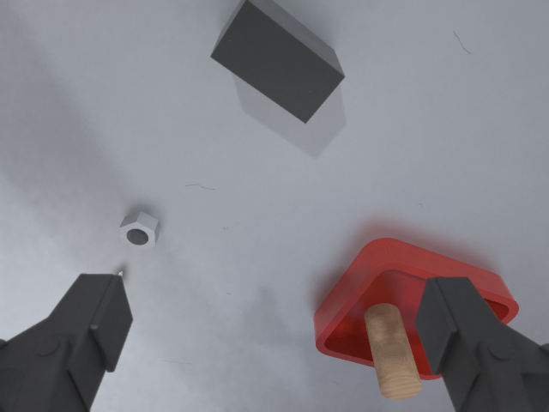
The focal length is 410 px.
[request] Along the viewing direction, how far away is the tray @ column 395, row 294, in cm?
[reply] 36.1
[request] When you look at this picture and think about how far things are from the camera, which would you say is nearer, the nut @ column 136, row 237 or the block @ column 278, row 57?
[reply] block
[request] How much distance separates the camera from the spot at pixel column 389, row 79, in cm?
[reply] 25.1
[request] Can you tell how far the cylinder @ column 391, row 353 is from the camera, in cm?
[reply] 32.7
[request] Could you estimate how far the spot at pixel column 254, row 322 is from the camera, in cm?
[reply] 38.8
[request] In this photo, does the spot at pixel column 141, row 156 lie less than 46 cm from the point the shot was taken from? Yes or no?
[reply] yes
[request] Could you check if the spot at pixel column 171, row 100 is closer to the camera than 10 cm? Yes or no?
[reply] no
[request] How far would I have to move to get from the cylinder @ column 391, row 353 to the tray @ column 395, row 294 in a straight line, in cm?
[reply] 5.4
